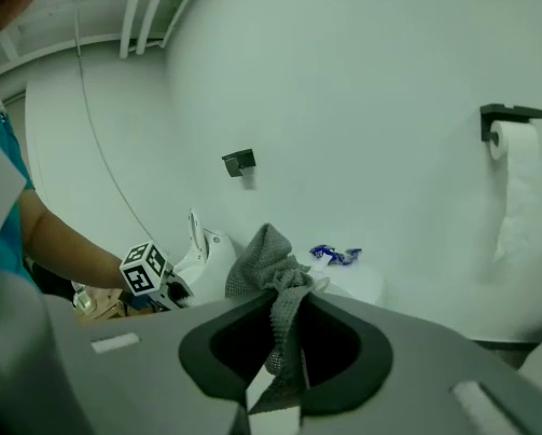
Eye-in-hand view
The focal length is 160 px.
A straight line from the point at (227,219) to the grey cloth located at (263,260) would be 134 centimeters long.
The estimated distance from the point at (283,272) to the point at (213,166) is 127 centimeters.
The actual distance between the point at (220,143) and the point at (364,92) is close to 92 centimeters.
